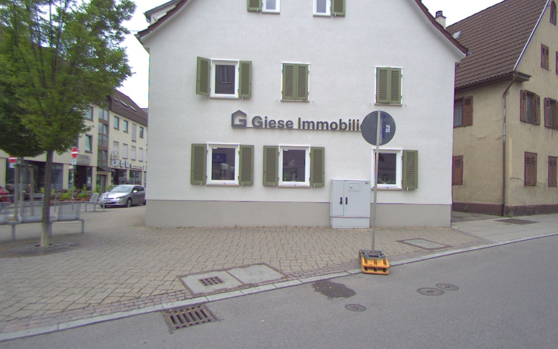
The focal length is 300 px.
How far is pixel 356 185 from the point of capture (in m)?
9.12

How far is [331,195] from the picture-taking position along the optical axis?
9.09 m

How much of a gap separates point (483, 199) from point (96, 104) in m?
15.4

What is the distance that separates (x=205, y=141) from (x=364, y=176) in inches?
199

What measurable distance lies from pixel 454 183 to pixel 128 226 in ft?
47.5

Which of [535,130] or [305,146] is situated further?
[535,130]

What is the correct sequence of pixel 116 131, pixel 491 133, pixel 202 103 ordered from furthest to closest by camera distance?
pixel 116 131, pixel 491 133, pixel 202 103

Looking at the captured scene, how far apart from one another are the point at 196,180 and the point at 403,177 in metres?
6.39

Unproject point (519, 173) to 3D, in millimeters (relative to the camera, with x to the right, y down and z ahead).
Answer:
(10757, -58, 13676)

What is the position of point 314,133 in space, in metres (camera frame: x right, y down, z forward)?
(1.10, -1.22, 9.48)

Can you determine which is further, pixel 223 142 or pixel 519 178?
pixel 519 178

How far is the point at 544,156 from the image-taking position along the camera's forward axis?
14873mm

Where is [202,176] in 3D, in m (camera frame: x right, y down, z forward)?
(-2.30, 0.06, 9.16)

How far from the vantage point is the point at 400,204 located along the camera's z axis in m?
9.68

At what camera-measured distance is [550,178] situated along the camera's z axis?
50.0 ft

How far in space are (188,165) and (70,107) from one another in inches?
130

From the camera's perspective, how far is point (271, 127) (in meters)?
9.39

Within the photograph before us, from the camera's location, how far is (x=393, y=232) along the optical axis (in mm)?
8269

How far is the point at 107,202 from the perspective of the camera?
1890cm

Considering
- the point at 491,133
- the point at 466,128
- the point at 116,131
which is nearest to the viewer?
the point at 491,133

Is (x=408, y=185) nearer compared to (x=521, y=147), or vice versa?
(x=408, y=185)

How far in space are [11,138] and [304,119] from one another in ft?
33.7

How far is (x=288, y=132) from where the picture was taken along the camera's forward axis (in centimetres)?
943
